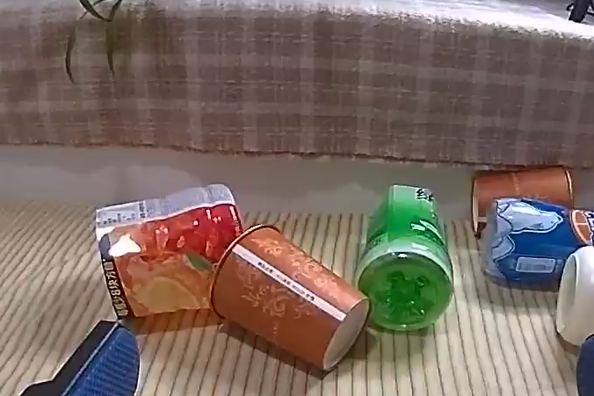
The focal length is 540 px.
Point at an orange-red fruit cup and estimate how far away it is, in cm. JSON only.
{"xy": [274, 291], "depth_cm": 31.2}
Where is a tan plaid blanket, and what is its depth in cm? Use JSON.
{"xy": [411, 73], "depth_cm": 44.3}
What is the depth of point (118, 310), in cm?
31.9
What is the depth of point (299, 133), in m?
0.461
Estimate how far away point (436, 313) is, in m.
0.354
